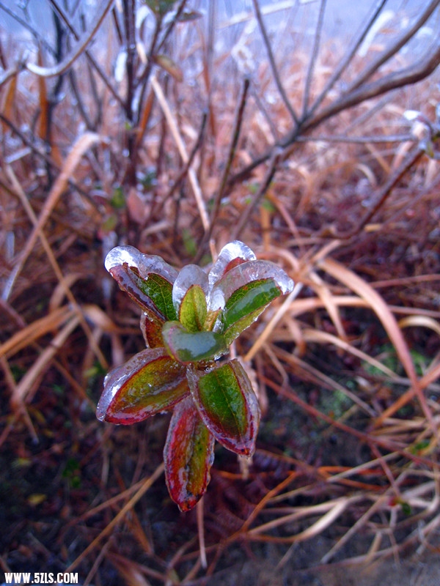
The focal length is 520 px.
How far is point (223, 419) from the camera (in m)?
0.129
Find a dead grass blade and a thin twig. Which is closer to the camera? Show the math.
Dead grass blade: at (182, 152), depth ≈ 29.7 cm
Thin twig: at (225, 170), depth ≈ 24.5 cm
Comparison: 24.5 < 29.7
Closer: thin twig
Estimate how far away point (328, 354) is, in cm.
36.2
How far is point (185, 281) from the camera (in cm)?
12.6
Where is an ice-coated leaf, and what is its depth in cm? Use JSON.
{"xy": [187, 455], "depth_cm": 13.7}
